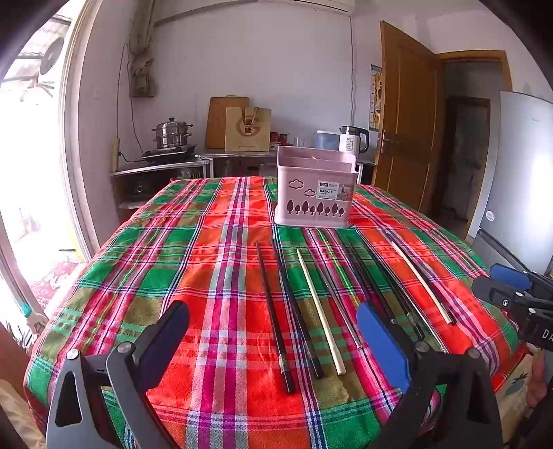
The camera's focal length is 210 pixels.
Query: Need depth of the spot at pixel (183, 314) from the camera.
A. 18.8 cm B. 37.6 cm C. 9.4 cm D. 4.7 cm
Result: C
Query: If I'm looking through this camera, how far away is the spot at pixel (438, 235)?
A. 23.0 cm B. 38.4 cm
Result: B
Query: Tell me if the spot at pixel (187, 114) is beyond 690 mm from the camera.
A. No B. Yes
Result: B
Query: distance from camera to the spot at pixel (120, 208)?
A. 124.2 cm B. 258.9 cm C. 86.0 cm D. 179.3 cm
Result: A
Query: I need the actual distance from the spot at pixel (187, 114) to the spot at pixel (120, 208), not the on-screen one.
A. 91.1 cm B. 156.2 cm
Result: A
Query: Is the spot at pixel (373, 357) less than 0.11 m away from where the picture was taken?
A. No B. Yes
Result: A
